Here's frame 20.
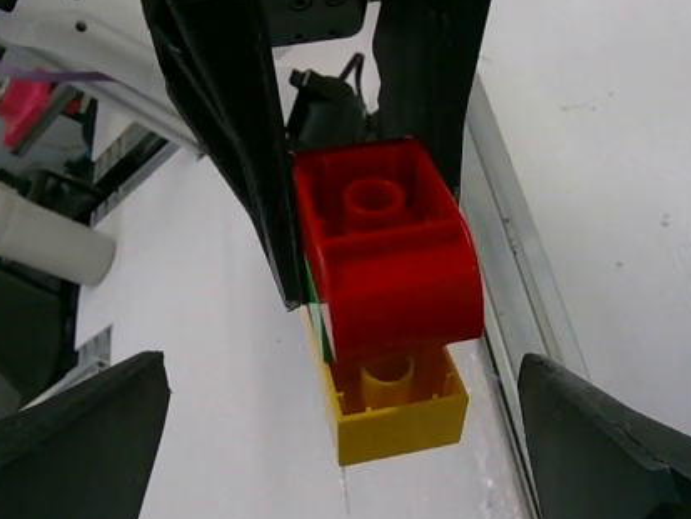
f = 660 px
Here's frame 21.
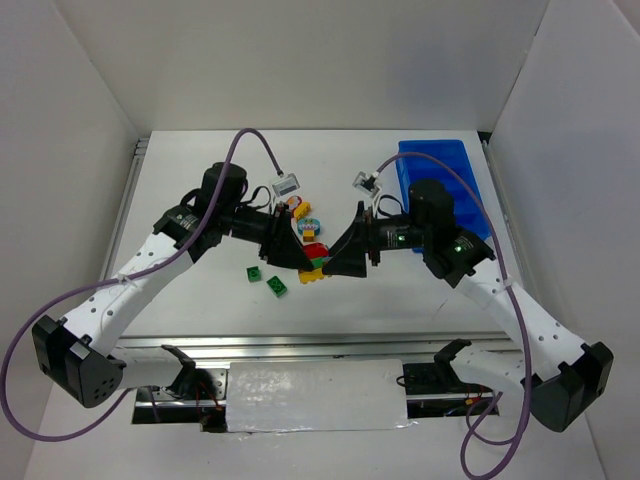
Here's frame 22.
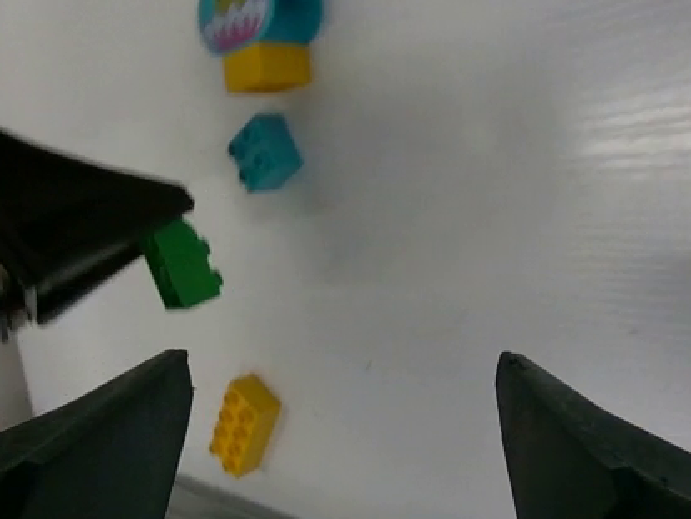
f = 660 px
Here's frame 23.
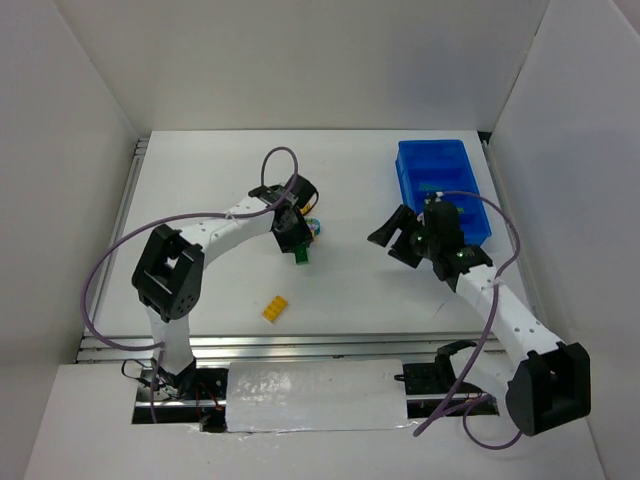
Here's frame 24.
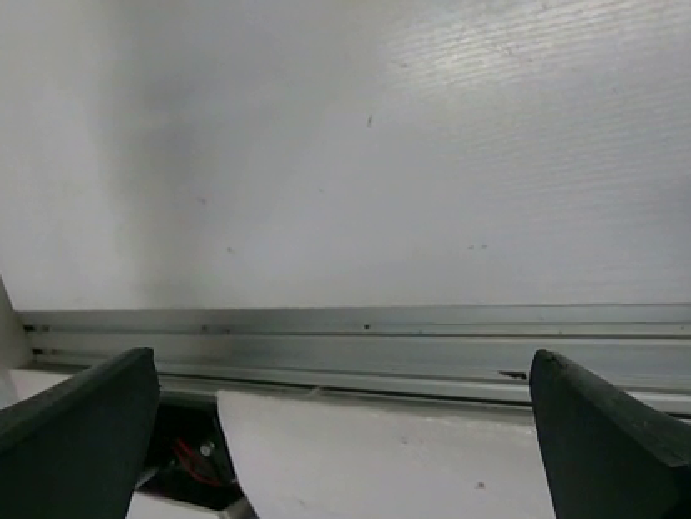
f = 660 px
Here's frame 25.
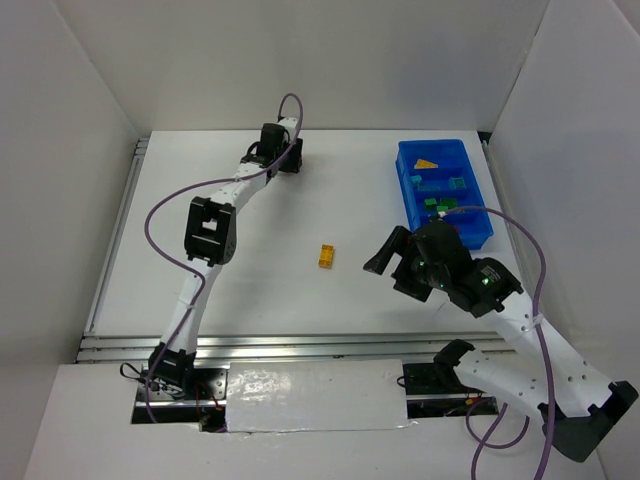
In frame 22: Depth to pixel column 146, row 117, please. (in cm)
From where the picture was taken, pixel column 146, row 117 is about 46.3 cm away.
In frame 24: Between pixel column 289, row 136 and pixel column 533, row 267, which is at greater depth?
Measured from the camera, the farther of pixel column 289, row 136 and pixel column 533, row 267 is pixel column 289, row 136.
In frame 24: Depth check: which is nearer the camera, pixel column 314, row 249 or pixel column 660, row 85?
In the comparison between pixel column 314, row 249 and pixel column 660, row 85, the closer to the camera is pixel column 660, row 85.
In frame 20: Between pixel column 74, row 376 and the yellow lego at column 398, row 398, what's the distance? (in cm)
Straight-line distance, pixel column 74, row 376 to the yellow lego at column 398, row 398: 84.5 cm.
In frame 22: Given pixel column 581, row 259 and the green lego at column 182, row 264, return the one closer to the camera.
Looking at pixel column 581, row 259 and the green lego at column 182, row 264, the camera sits closer to pixel column 581, row 259.
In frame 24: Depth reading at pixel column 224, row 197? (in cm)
Pixel column 224, row 197 sits 45.8 cm from the camera.
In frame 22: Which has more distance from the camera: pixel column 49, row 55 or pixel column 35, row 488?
Between pixel column 35, row 488 and pixel column 49, row 55, the object deeper in the scene is pixel column 49, row 55.
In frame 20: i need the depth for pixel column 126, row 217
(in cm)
Pixel column 126, row 217 appears at a camera distance of 98.5 cm.
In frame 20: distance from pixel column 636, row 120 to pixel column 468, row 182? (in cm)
Taking depth into account, pixel column 636, row 120 and pixel column 468, row 182 are 14.7 cm apart.
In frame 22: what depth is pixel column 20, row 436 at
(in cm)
Pixel column 20, row 436 has a depth from the camera of 9.5 cm.
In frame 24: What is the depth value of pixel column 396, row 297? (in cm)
Pixel column 396, row 297 sits 39.0 cm from the camera.
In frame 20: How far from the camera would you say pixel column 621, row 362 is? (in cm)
Seen from the camera, pixel column 621, row 362 lies at a depth of 40.9 cm.
